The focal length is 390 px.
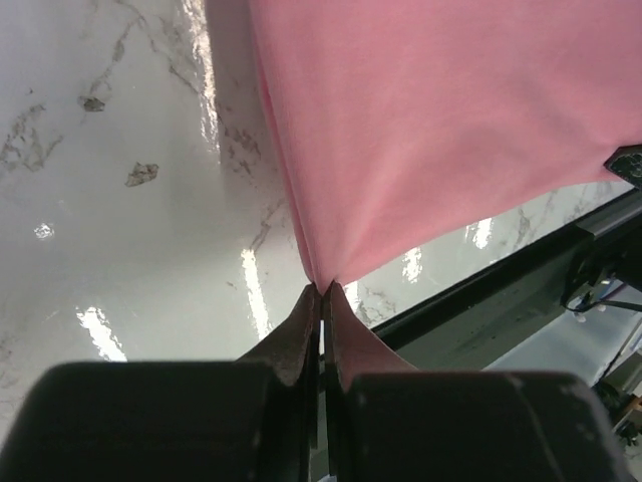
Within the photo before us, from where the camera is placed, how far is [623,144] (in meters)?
0.213

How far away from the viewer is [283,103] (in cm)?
13.3

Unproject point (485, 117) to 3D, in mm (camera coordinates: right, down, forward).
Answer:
(75, -59, 186)

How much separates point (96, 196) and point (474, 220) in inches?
7.29

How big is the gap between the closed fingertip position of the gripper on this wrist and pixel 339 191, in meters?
0.041

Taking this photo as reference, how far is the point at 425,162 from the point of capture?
0.181 meters

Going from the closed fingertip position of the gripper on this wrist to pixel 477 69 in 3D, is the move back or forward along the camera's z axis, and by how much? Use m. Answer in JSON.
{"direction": "forward", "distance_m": 0.021}

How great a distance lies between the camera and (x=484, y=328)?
347 mm

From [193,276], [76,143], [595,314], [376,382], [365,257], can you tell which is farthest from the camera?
[595,314]

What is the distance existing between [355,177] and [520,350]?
0.376m

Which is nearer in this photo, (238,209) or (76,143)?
(76,143)

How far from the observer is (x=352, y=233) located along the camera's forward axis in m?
0.170

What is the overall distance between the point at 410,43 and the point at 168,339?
0.508 feet

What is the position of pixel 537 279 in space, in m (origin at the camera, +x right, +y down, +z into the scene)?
(0.193, 0.034, 0.358)

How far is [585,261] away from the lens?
0.382m

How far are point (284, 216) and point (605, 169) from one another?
0.191m

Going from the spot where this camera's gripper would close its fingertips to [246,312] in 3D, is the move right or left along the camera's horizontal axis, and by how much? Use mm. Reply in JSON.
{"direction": "left", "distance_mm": 36}

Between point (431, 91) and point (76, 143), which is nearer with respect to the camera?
point (76, 143)

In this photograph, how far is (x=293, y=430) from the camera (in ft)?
0.179

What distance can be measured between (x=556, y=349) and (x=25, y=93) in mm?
607

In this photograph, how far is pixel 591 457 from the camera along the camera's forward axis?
2.9 cm

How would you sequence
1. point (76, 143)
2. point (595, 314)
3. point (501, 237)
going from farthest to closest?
1. point (595, 314)
2. point (501, 237)
3. point (76, 143)

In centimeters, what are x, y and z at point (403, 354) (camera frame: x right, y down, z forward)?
(5.6, 8.2, 28.7)

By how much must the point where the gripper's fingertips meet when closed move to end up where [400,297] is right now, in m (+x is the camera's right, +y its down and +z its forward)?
(0.049, 0.016, 0.101)

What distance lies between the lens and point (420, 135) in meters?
0.173

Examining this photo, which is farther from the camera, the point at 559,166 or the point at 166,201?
the point at 559,166

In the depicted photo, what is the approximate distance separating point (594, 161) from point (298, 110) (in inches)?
7.22
